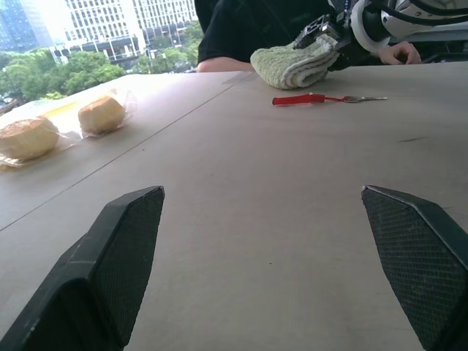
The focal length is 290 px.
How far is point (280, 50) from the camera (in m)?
0.47
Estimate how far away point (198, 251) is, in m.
0.17
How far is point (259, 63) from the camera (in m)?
0.47
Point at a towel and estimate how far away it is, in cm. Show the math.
Pixel: (287, 67)
Opposite edges: (258, 73), (338, 55)
Size in the image = sqrt((338 - 258)^2 + (73 - 55)^2) = 82 px
Actual size ≈ 12.5 cm
Distance = focal length * actual size / size in the image = 290 * 12.5 / 82 = 44.2 cm
